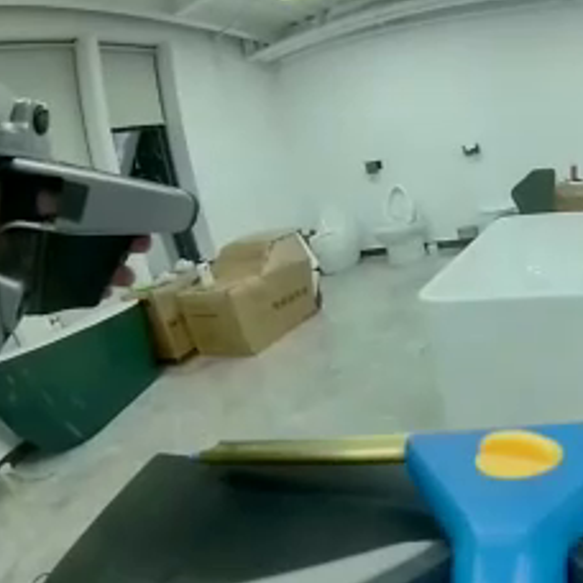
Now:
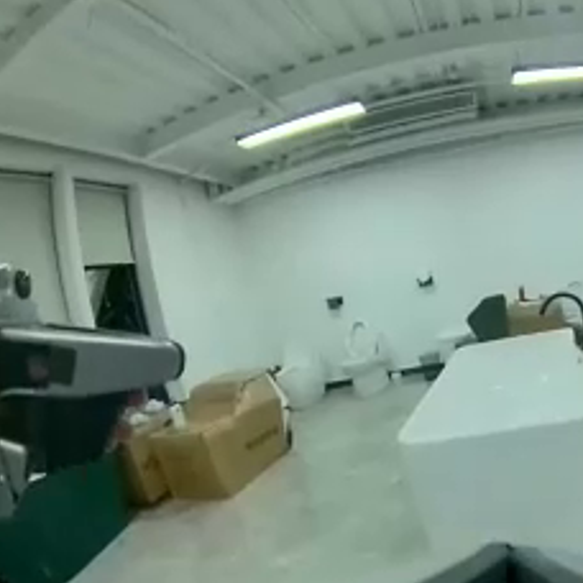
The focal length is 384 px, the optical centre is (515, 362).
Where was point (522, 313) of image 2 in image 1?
[572, 191]
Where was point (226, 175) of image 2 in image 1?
[262, 30]
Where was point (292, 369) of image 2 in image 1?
[327, 233]
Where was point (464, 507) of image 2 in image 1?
[482, 377]
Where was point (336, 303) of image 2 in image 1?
[374, 166]
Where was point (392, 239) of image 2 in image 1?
[439, 101]
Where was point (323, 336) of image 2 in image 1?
[360, 200]
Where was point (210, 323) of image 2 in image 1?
[243, 183]
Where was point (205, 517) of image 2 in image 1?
[228, 373]
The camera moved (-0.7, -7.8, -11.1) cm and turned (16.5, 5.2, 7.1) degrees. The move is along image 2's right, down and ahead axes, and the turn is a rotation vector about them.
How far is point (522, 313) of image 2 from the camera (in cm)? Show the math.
Match in image 1: (572, 191)
Lens distortion: too large to triangulate
Depth by eye ≈ 372.4 cm
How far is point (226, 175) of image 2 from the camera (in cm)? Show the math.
Match in image 1: (262, 30)
Lens distortion: too large to triangulate
Depth by eye ≈ 356.2 cm
